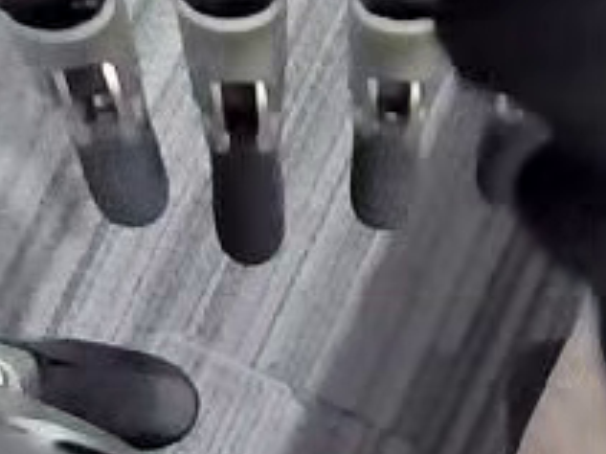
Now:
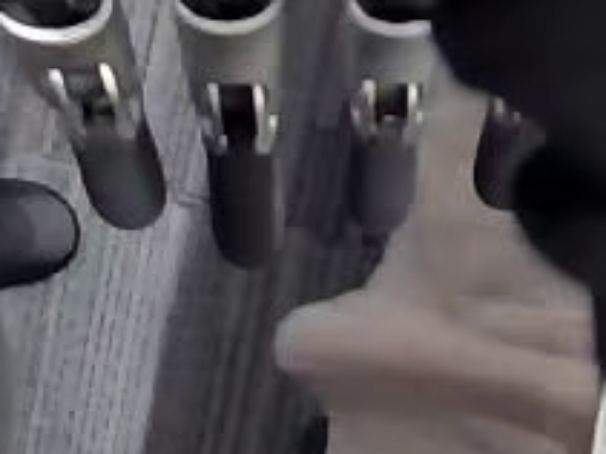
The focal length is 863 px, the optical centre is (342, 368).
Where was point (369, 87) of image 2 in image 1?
on the gripper
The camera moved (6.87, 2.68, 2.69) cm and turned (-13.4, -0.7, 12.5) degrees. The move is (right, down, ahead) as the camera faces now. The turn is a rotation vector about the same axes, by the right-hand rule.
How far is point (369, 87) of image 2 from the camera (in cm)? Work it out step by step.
In image 1: it moves with the camera, so can't triangulate
Depth by eye ≈ 14.0 cm
